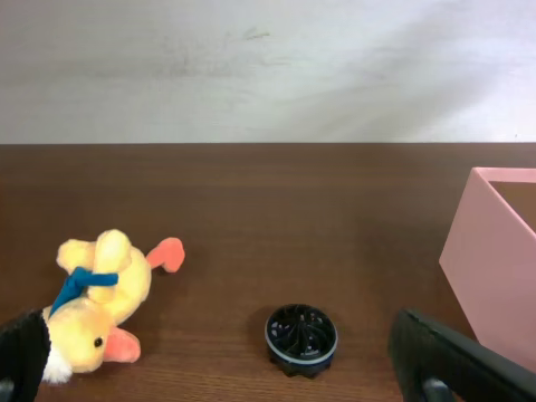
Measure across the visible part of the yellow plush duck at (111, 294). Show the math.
True span: about 9.7 cm
Opposite edges: (94, 368), (125, 236)
Span in pixels = sqrt((125 - 94)^2 + (368 - 236)^2) = 136 px
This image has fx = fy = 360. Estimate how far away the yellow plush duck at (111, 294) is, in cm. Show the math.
Depth = focal length * true span / span in pixels = 360 * 9.7 / 136 = 25.7 cm
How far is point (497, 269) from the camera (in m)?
0.249
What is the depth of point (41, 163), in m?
0.602
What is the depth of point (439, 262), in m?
0.350
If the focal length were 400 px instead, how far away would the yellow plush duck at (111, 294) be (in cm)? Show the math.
Depth = focal length * true span / span in pixels = 400 * 9.7 / 136 = 28.5 cm
